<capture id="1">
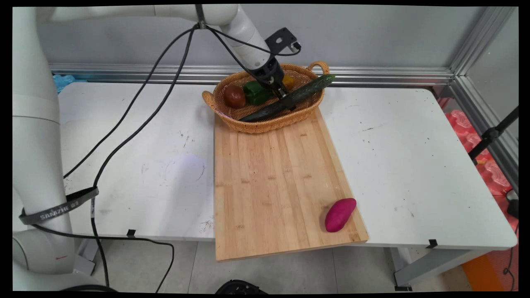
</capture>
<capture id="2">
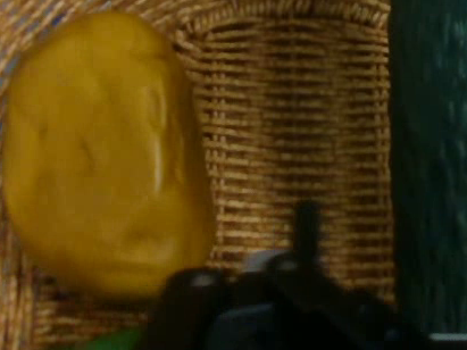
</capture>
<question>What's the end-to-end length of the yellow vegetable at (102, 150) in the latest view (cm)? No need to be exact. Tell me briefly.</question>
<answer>At its longest, the yellow vegetable at (102, 150) in the latest view measures roughly 9 cm.</answer>
